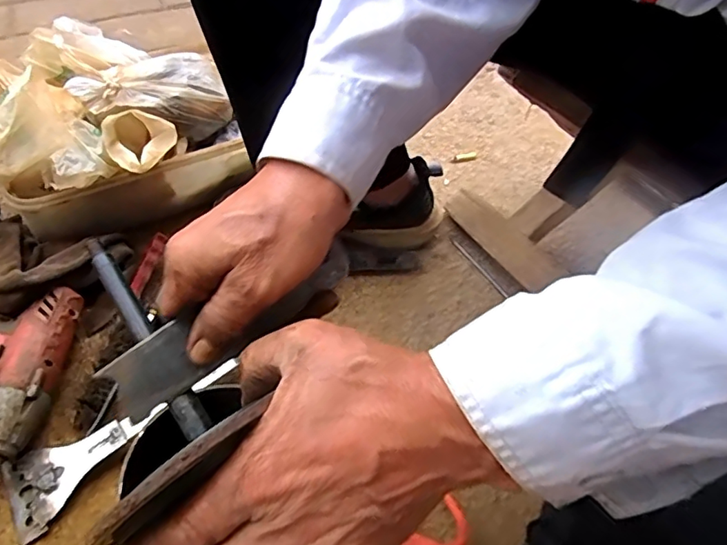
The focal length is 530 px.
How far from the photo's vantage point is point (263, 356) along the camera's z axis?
0.844ft

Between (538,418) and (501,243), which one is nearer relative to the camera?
(538,418)

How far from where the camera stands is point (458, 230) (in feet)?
2.243

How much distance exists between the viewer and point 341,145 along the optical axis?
0.836 feet

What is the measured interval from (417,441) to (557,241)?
1.707ft

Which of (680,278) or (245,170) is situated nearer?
(680,278)

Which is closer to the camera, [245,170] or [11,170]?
[11,170]

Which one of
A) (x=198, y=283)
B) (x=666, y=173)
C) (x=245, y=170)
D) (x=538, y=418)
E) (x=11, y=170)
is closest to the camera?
(x=538, y=418)

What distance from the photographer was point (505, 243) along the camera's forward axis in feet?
2.120

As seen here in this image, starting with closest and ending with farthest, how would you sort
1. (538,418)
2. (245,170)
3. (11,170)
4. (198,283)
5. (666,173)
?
(538,418), (198,283), (666,173), (11,170), (245,170)

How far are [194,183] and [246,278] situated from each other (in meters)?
0.397

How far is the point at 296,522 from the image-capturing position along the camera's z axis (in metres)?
0.229

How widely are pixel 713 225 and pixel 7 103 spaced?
55.6 cm

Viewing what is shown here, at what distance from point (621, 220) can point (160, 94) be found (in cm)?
55.0

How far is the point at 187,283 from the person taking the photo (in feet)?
0.842

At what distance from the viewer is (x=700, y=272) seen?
0.222m

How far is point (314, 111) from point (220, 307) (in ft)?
0.356

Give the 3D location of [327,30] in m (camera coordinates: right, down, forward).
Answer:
(-0.020, -0.136, 0.286)

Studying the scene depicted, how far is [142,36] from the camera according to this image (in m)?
0.856

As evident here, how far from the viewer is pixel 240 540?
234 millimetres

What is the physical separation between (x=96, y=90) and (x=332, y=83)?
1.337ft

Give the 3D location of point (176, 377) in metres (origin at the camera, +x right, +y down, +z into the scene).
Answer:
(-0.101, 0.056, 0.283)

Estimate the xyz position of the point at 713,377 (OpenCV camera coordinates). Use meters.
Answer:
(0.117, 0.033, 0.218)
